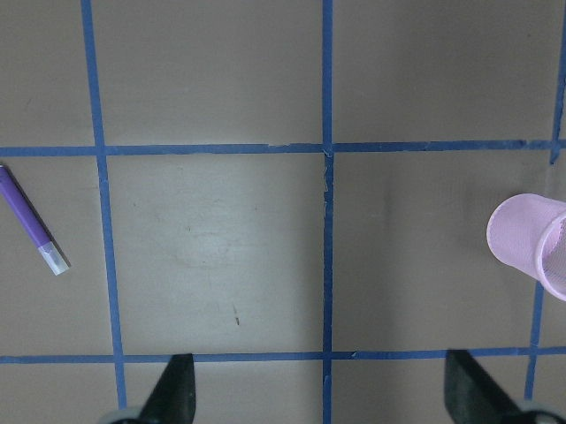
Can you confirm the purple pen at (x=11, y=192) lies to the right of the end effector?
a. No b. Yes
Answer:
a. No
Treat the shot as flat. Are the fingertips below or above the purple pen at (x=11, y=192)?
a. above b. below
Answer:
b. below
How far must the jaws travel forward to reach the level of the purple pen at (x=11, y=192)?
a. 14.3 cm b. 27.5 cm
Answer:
b. 27.5 cm
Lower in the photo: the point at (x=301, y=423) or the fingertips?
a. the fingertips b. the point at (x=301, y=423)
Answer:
b. the point at (x=301, y=423)
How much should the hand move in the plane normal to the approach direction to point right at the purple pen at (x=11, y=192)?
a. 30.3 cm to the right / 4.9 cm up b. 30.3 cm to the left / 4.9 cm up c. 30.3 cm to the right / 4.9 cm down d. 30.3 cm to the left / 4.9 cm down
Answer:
b. 30.3 cm to the left / 4.9 cm up
